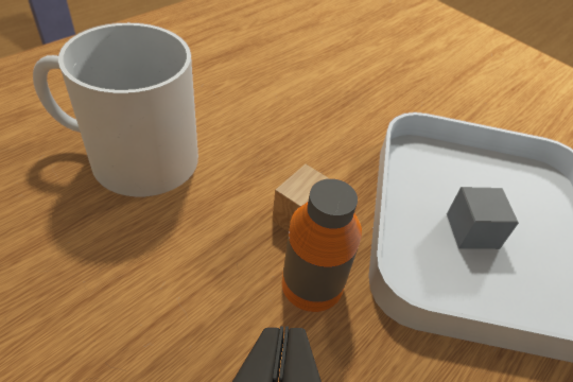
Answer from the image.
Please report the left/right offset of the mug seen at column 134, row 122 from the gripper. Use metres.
Left 0.121 metres
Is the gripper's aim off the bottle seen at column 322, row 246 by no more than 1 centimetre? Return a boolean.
False
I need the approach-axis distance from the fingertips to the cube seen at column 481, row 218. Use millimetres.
About 217 millimetres
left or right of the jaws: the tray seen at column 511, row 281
Right
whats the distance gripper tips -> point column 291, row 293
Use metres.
About 0.184 metres
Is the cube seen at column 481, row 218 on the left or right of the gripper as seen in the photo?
Right
